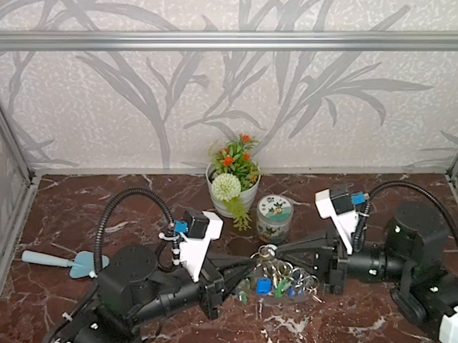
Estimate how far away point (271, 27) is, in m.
0.973
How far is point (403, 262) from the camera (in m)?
0.630
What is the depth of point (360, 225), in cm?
62.6
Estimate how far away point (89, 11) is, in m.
0.941
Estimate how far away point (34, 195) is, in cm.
121.6
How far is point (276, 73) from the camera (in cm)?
106.1
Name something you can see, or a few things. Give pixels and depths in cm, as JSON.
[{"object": "round green tin can", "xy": [274, 211], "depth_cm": 104.0}, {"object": "potted flower plant", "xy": [232, 173], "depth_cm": 102.6}]
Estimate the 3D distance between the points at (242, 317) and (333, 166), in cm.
55.3
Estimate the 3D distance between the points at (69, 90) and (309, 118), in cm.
60.3
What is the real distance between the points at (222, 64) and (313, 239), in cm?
55.1
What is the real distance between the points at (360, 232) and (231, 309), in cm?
43.3
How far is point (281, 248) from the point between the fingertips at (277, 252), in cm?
1.0
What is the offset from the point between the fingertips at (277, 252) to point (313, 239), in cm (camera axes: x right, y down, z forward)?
5.0, -2.1, -1.8
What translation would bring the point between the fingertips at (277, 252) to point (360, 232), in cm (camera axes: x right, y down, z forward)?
10.8, -3.3, -6.0
